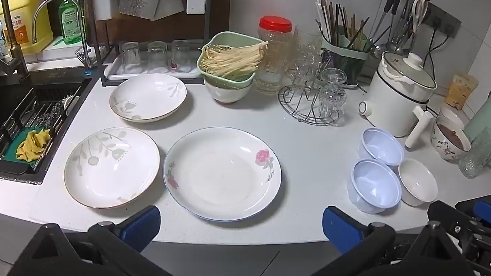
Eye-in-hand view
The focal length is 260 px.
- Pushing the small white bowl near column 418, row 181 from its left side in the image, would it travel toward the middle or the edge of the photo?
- the edge
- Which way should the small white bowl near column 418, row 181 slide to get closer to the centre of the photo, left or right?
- left
